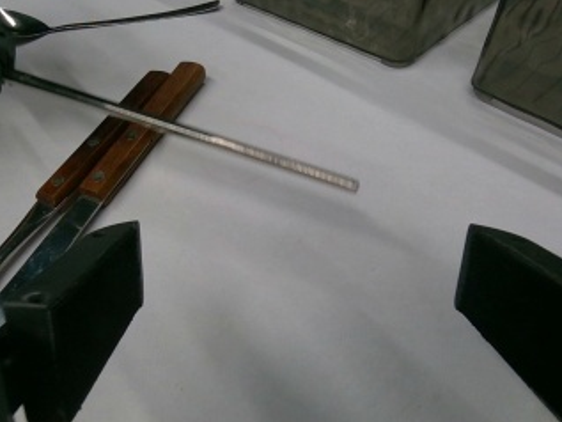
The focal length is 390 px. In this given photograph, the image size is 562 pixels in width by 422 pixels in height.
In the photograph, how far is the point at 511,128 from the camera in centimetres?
17.3

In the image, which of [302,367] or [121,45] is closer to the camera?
[302,367]

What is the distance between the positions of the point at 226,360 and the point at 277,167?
8.6cm

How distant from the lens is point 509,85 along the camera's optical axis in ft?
0.571

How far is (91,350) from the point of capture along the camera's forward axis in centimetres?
6.6

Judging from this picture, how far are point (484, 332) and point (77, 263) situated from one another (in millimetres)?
83

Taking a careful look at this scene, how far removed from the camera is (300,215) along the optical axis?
157mm

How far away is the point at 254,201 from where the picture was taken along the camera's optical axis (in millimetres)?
163

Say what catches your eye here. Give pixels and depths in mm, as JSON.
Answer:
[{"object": "thin metal chopstick", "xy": [240, 149], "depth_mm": 176}, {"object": "spoon", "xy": [116, 20], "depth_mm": 281}]

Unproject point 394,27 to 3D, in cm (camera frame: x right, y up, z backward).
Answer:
(5.6, 9.2, -19.5)

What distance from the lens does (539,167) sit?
0.159 metres

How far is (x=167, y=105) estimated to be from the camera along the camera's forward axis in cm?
19.3

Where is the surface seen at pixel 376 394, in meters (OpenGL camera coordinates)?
(0.028, -0.054, -0.115)

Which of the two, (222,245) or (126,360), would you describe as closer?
(126,360)

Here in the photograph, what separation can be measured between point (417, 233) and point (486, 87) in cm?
8.8

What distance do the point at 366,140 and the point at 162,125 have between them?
0.308 ft

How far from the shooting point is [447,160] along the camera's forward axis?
166 millimetres
